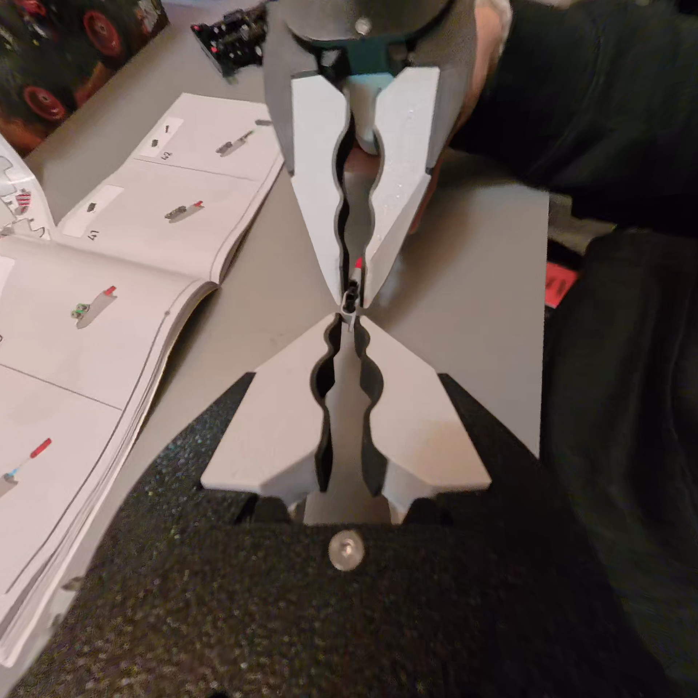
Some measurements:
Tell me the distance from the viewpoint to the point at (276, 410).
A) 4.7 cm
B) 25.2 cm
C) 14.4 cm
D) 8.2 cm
D) 8.2 cm

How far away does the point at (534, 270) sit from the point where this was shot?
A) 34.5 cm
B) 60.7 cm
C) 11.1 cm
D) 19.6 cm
D) 19.6 cm

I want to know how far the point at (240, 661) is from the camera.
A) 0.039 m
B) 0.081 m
A) 0.039 m

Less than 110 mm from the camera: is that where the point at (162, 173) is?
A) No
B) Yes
A) No

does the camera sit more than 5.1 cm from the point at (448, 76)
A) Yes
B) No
A) Yes

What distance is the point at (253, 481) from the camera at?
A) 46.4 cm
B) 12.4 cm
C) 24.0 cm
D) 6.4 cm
D) 6.4 cm

